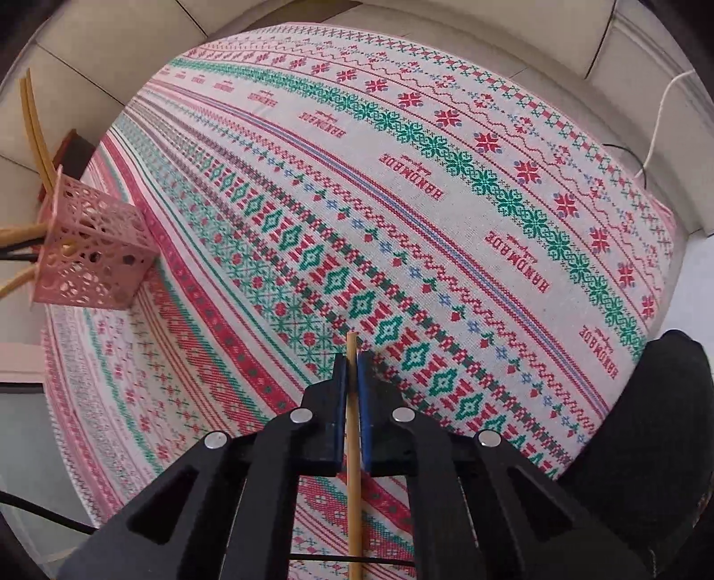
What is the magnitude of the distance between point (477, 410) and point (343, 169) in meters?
0.14

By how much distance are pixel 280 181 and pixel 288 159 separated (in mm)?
15

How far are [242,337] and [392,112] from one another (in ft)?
0.51

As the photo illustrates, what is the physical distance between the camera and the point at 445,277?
4.63 inches

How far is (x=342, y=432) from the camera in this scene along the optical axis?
70 millimetres

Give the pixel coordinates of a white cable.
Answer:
(656, 129)

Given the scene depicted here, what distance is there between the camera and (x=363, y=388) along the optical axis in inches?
3.56

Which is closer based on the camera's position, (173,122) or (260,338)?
(260,338)

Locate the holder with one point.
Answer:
(94, 250)

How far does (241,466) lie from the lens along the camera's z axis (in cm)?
6.0

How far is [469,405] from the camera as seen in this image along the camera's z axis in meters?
0.11

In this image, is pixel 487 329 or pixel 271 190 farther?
pixel 271 190

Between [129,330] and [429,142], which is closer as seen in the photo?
[429,142]

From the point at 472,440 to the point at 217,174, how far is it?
0.675ft

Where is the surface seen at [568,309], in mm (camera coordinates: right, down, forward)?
(102, 7, 100)

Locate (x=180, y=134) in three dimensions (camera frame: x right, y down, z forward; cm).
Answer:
(-16.2, -15.2, 18.9)

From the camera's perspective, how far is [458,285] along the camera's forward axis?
11.6 centimetres

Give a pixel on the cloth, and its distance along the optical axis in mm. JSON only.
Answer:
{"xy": [446, 201], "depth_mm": 122}

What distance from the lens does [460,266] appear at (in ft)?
0.38

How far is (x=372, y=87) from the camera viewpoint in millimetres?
142
